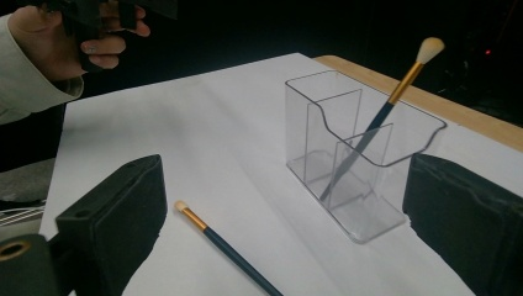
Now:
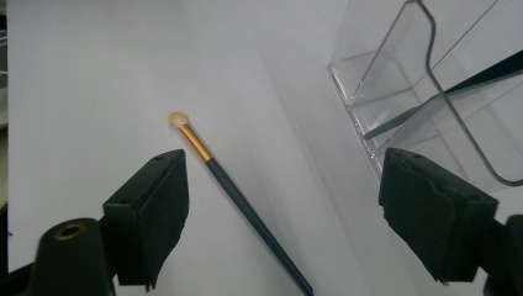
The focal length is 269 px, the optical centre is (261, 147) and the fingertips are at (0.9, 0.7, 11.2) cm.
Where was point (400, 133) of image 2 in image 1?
[338, 188]
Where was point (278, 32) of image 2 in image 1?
[249, 150]
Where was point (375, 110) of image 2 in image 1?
[324, 183]
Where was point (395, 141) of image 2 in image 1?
[337, 194]
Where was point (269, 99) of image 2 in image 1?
[248, 187]
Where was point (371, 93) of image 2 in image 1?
[317, 172]
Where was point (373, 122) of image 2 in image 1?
[322, 189]
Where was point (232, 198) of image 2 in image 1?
[225, 253]
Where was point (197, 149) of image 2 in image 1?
[196, 222]
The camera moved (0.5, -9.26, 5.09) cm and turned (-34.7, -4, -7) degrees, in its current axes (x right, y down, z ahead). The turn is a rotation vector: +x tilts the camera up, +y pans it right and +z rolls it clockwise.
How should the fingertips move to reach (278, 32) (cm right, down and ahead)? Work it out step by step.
In image 1: (249, 150)
Lens distortion: small
Corrected for the turn = (249, 150) rotated by (34.7, 4, 7) degrees = (279, -35)
Disparity in y = -35 - 32 = -67 px
Pixels from centre = -35 - 147 = -182 px
Depth = (focal length * move down - pixels from centre * move ahead) / disparity = (269 * (-9.26) - (-182) * 5.09) / (-67) = (-2490.94 - (-926.38)) / (-67) = -1564.56 / (-67) = 23.4 cm
Right of the camera = (x - centre x) * depth / focal length = (278 - 261) * 23.4 / 269 = 1.5 cm
Down from the camera = (y - centre y) * depth / focal length = (32 - 147) * 23.4 / 269 = -10.0 cm
From the fingertips = (right, down, depth) - fingertips = (1.5, -10.0, 23.4) - (0.9, 0.7, 11.2) = (0.6, -10.7, 12.2) cm
Between the fingers? no
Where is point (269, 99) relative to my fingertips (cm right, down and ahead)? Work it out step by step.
In image 1: (248, 187)
Lens distortion: small
Corrected for the turn = (248, 187) rotated by (34.7, 4, 7) degrees = (273, 14)
Disparity in y = 14 - 99 = -85 px
Pixels from centre = 14 - 147 = -133 px
Depth = (focal length * move down - pixels from centre * move ahead) / disparity = (269 * (-9.26) - (-133) * 5.09) / (-85) = (-2490.94 - (-676.97)) / (-85) = -1813.97 / (-85) = 21.3 cm
Right of the camera = (x - centre x) * depth / focal length = (269 - 261) * 21.3 / 269 = 0.6 cm
Down from the camera = (y - centre y) * depth / focal length = (99 - 147) * 21.3 / 269 = -3.8 cm
From the fingertips = (right, down, depth) - fingertips = (0.6, -3.8, 21.3) - (0.9, 0.7, 11.2) = (-0.3, -4.5, 10.1) cm
Between the fingers? no
